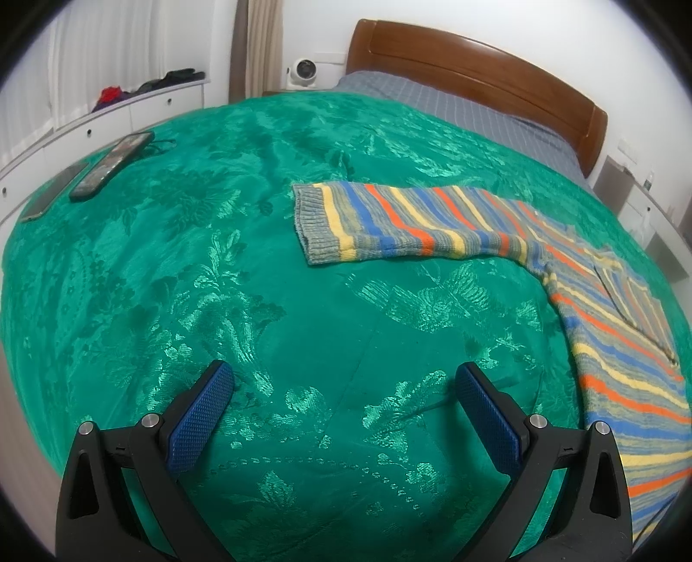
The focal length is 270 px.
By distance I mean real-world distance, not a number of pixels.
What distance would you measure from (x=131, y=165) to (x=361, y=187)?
0.932ft

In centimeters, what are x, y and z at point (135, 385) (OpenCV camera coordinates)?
(-8.7, 4.3, 8.2)

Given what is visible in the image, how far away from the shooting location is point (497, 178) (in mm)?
341

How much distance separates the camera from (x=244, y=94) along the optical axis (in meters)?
1.47

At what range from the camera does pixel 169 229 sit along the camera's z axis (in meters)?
0.15

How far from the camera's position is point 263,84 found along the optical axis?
149.4cm

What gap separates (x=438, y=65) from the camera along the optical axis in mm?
1102

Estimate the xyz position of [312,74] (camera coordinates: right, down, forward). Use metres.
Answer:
(-0.209, -1.470, 1.430)

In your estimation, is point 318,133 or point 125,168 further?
point 318,133

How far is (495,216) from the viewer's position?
229 millimetres

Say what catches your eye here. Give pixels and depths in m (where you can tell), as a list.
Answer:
- green bedspread [259,280]: 0.136 m
- wooden headboard [476,78]: 1.060 m
- striped knit sweater [604,328]

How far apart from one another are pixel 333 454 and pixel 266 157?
272 mm

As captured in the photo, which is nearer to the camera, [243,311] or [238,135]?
[243,311]

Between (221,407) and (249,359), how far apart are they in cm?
2.5

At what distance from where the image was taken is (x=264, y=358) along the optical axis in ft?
0.35

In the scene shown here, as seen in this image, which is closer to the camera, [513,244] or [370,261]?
[370,261]

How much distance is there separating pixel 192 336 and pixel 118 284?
0.209 feet

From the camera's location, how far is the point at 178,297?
0.380 feet
